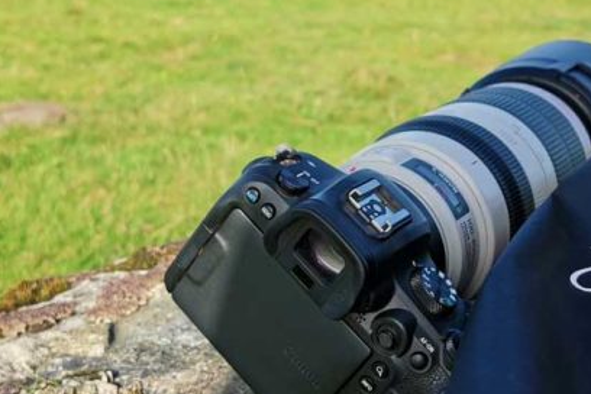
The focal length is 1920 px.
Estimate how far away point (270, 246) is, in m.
0.854
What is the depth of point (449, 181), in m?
0.951
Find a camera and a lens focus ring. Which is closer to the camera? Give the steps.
Camera: pixel (387, 254), depth ≈ 84.7 cm
Lens focus ring: pixel (487, 157), depth ≈ 98.5 cm
Depths: 84.7 < 98.5
Closer: camera
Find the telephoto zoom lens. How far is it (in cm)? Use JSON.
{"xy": [506, 147], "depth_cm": 100.1}
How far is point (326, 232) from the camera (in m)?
0.840
